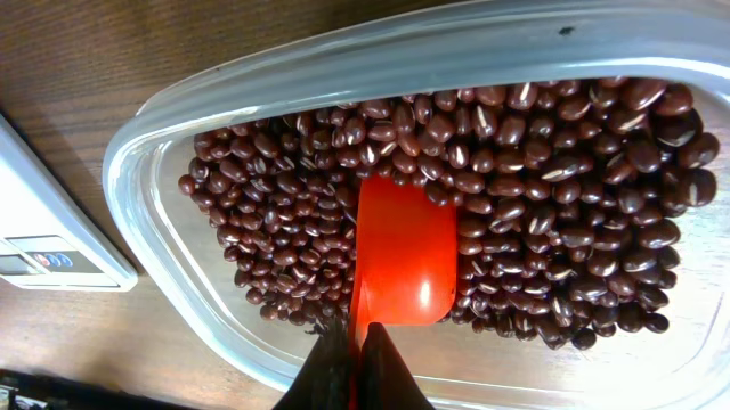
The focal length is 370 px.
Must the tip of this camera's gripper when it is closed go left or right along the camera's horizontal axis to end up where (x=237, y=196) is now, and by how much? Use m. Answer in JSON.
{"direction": "left", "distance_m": 0.040}

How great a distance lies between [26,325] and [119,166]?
1.606 ft

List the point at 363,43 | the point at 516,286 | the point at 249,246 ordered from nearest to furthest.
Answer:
the point at 363,43, the point at 516,286, the point at 249,246

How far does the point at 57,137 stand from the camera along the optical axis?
0.211m

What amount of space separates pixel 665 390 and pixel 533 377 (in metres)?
0.062

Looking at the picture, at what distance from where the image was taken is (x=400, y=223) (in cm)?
10.5

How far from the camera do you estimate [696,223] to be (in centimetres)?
13.5

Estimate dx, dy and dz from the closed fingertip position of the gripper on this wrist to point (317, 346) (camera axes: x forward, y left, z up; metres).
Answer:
(-0.017, 0.009, 0.005)

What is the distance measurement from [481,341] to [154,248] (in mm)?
174

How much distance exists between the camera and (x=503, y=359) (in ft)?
0.698

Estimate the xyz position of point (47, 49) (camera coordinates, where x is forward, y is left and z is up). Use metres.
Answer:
(0.176, 0.151, 0.075)

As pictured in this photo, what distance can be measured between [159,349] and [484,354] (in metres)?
0.303

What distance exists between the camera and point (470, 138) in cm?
9.1

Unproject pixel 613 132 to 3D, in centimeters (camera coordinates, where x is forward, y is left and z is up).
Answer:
(8.1, -5.5, 1.6)

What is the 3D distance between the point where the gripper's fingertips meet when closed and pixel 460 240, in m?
0.040

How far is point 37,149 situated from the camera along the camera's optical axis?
223 mm

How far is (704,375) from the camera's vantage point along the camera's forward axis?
175 millimetres

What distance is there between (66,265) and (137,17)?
0.665 ft

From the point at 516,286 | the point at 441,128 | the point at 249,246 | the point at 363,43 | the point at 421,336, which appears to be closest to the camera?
the point at 363,43

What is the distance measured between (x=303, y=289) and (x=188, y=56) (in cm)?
11.0

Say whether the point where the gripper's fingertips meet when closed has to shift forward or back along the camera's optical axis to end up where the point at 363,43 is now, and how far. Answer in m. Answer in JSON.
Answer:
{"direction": "back", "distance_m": 0.029}

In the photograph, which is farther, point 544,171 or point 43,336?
point 43,336

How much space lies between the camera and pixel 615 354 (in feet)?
0.606

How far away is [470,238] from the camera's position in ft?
0.351

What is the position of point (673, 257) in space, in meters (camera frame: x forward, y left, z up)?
(0.097, -0.082, -0.014)

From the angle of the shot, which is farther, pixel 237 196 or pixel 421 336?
pixel 421 336
